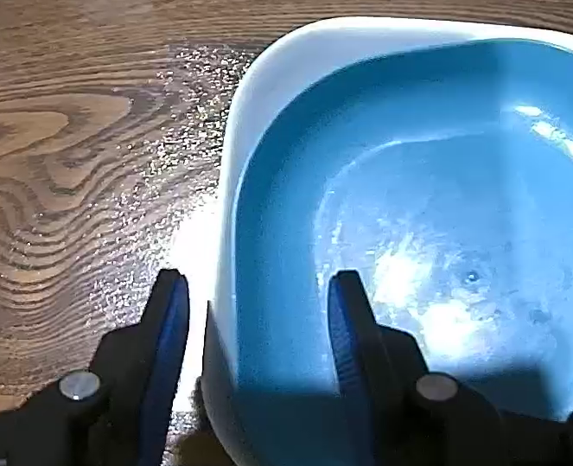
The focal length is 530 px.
**Taking depth into account, what's the distance between the blue plate near 469,209 and pixel 484,463?**
9.0 cm

**Taking depth into account, what's the distance between pixel 265,338 and pixel 234,425?**
2.4 cm

**Taking depth into account, what's the distance between pixel 263,361 and pixel 68,235?**
8.9 cm

**Taking depth into account, what's the distance between pixel 39,417 and pixel 59,62?**
16.5 cm

